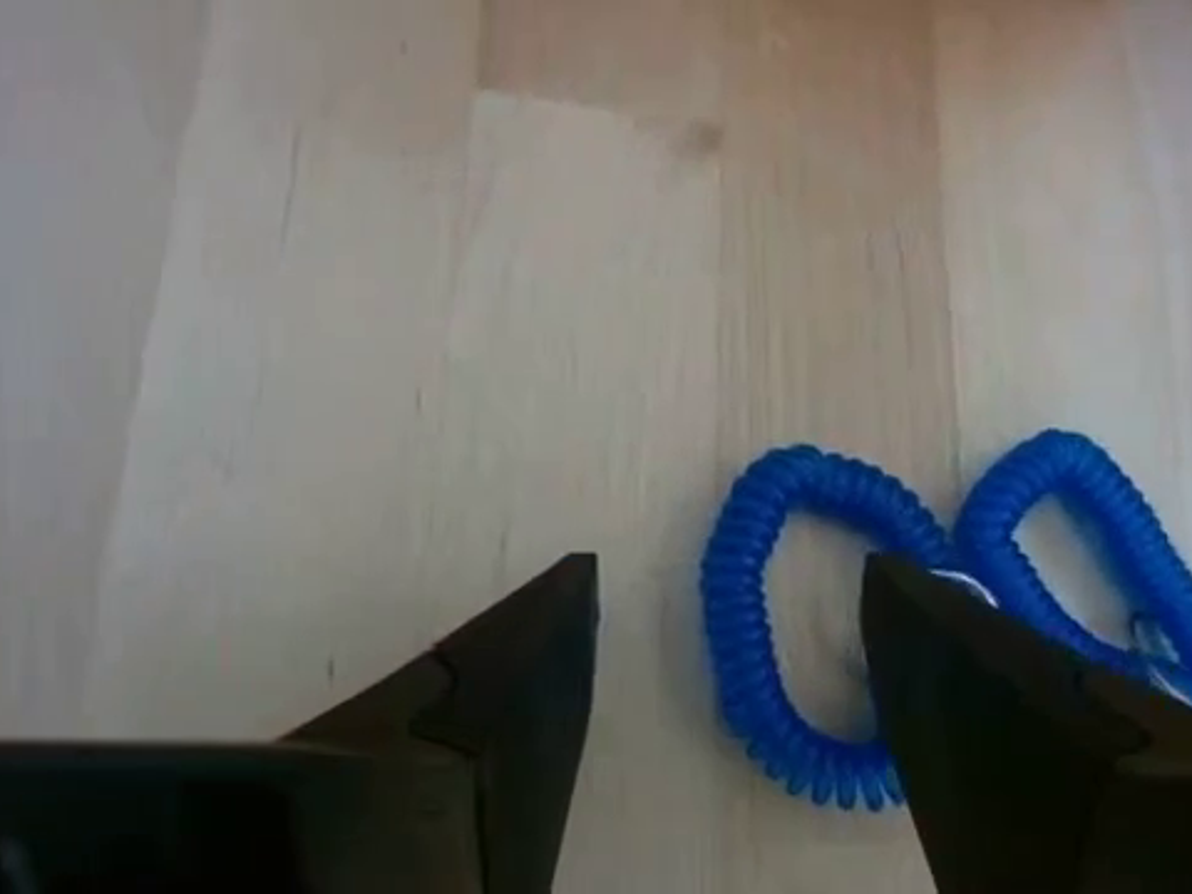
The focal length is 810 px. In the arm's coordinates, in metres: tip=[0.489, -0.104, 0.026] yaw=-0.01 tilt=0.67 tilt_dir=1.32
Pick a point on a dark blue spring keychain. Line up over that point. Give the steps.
Dark blue spring keychain: at (1059, 468)
Going straight down, the gripper lands at: (699, 613)
Error right in the picture ≈ 0.065 m
Error up in the picture ≈ 0.027 m
Picture right, in the arm's axes = (cos(yaw), sin(yaw)) = (cos(-0.01), sin(-0.01)) = (1.000, -0.010)
Picture up, in the arm's axes = (-sin(yaw), cos(yaw)) = (0.010, 1.000)
Move = error right × picture right + error up × picture up = 0.065 × (1.000, -0.010) + 0.027 × (0.010, 1.000) = (0.065, 0.026) m
New position = tip + move = (0.489, -0.104) + (0.065, 0.026) = (0.554, -0.078) m
Length of the move = √(0.065² + 0.026²) = 0.070 m
Lined up before the move (within 0.02 m)? 0.070 ≥ 0.02, so no
